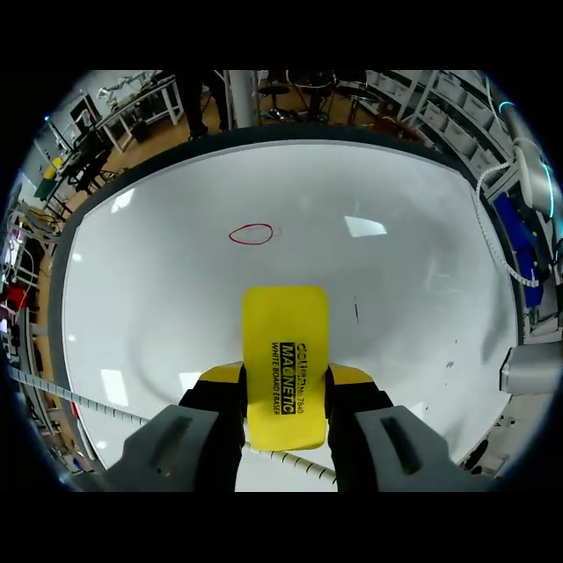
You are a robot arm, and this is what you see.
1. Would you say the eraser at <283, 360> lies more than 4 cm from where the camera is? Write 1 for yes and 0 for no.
1
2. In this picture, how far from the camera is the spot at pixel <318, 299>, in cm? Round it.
10 cm
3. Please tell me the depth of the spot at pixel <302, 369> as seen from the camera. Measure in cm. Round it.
9 cm
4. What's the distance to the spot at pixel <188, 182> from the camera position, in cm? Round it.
18 cm
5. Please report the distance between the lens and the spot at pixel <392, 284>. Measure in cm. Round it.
16 cm
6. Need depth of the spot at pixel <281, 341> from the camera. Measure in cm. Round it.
10 cm
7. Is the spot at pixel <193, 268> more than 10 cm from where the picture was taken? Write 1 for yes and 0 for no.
1
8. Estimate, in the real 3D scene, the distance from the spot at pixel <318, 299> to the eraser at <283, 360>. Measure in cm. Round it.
4 cm
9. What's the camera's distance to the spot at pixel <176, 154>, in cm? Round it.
20 cm
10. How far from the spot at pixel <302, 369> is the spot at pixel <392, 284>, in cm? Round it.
12 cm
